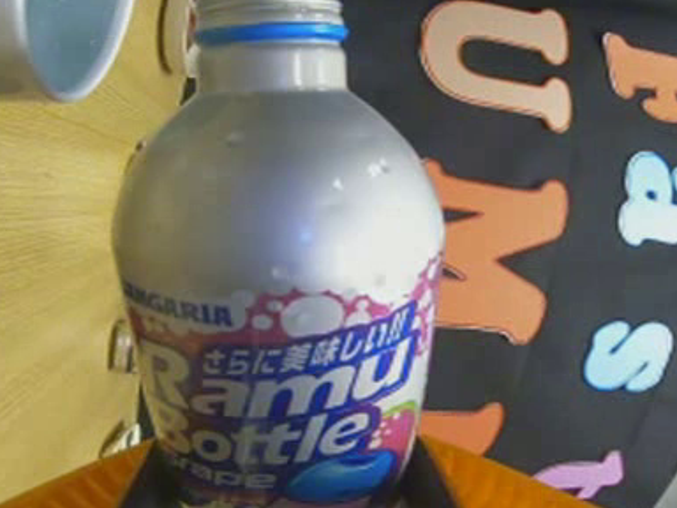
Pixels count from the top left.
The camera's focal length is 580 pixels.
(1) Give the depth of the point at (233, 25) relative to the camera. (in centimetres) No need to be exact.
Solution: 9 cm
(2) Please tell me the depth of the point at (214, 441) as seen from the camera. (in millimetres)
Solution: 103 mm
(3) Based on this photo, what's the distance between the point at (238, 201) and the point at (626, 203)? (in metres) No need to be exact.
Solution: 0.88 m
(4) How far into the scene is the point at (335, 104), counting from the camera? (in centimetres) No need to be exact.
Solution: 9 cm
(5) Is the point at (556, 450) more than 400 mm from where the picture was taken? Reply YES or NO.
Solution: YES
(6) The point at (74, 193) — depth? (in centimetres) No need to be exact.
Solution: 39 cm
